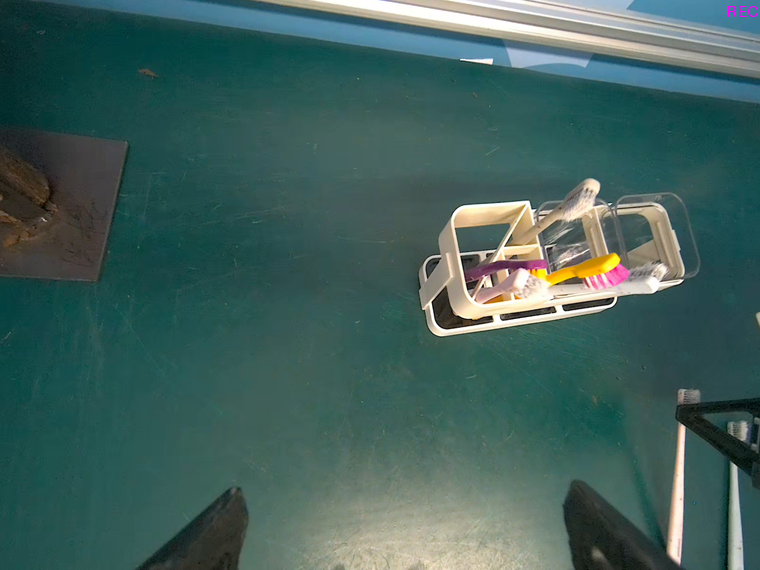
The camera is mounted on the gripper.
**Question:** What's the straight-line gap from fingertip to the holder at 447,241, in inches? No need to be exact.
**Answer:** 8 inches

